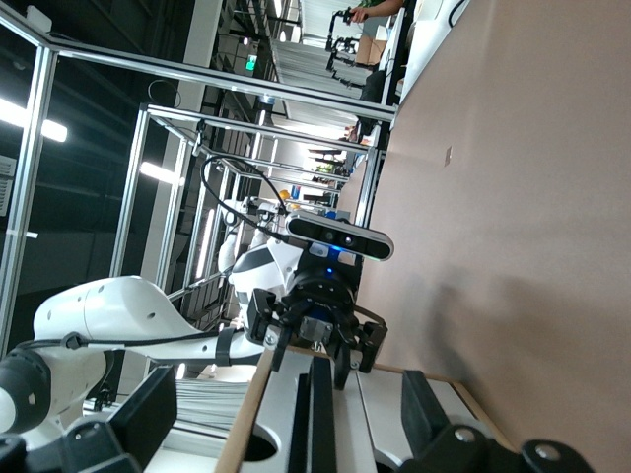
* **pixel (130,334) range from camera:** 57.2 centimetres
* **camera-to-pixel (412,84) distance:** 104.2 centimetres
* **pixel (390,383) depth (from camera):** 34.8 centimetres
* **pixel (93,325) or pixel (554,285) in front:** pixel (554,285)
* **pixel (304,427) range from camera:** 23.3 centimetres
